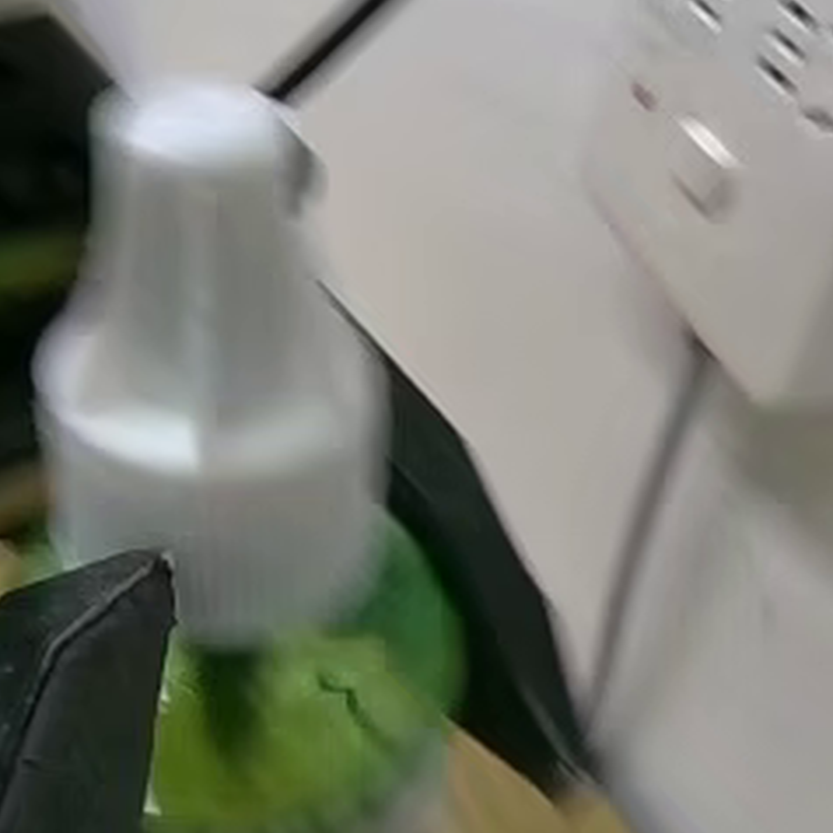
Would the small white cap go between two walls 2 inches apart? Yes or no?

yes

